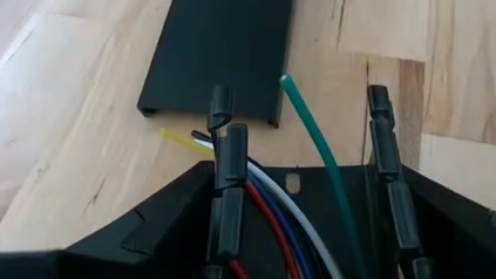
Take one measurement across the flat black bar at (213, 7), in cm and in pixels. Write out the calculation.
Actual size: about 5.1 cm
Edge pixels: (172, 2), (290, 18)
Size in the image = sqrt((290 - 172)^2 + (18 - 2)^2) = 119 px
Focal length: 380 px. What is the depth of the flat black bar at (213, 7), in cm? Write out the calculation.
Distance from the camera = focal length * actual size / size in the image = 380 * 5.1 / 119 = 16.3 cm
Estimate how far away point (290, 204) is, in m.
0.10
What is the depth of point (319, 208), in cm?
10.8
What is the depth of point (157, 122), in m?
0.14
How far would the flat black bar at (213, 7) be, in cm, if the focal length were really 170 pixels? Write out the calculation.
Distance from the camera = focal length * actual size / size in the image = 170 * 5.1 / 119 = 7.3 cm
